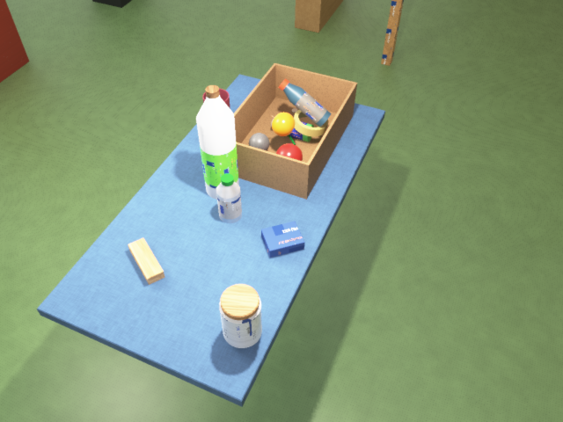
Q: Guess how far the ball at column 259, row 141 is from the lens. (in cm)
A: 139 centimetres
Q: Based on this photo, what's the distance between the ball at column 259, row 141 and pixel column 142, row 265? (in cm)
A: 45 centimetres
Q: Ranking the jar at column 241, row 316 and the bottle at column 229, row 200 by distance from the camera, which comes out farther?
A: The bottle
Q: Give the 3D distance separating the jar at column 241, row 316 and the bottle at column 229, row 200. (in cm)
A: 34 centimetres
